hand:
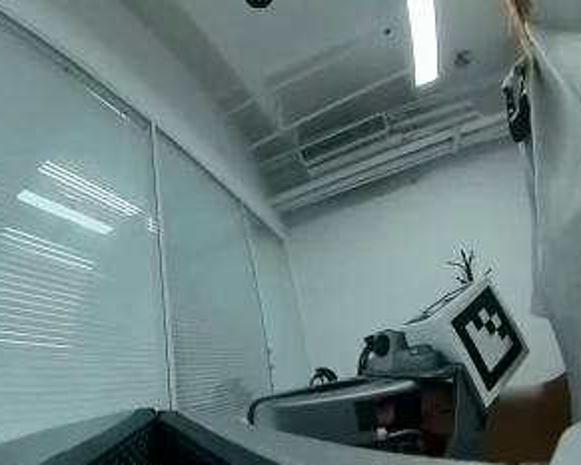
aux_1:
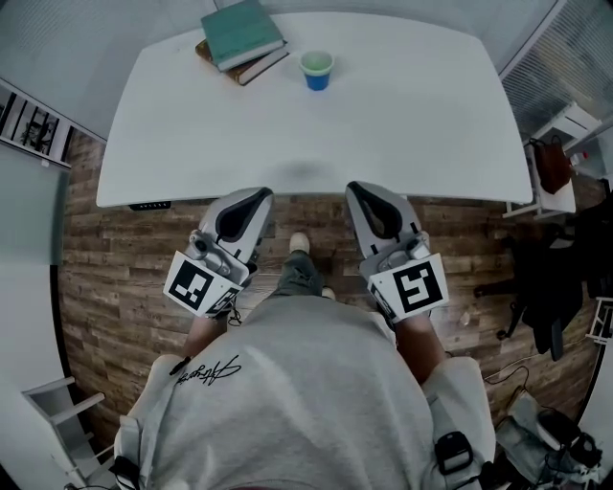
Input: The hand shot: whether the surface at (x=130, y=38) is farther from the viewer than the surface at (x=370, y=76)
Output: nope
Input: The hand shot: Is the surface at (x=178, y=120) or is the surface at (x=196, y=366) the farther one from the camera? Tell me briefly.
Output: Probably the surface at (x=178, y=120).
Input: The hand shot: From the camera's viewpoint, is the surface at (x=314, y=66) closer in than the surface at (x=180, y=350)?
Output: nope
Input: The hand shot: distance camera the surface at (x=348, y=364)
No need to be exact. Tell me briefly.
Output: The surface at (x=348, y=364) sits about 2.9 m away.
